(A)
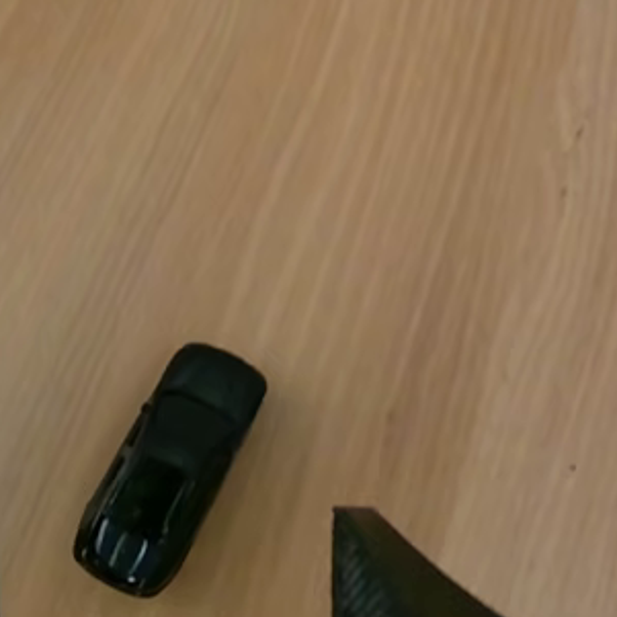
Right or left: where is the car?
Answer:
left
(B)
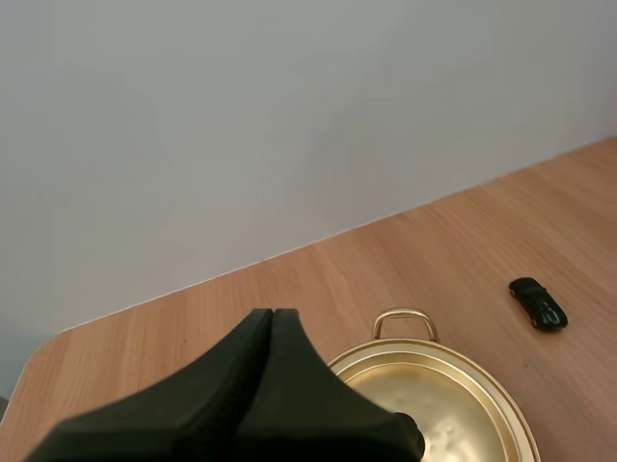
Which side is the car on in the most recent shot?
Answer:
right
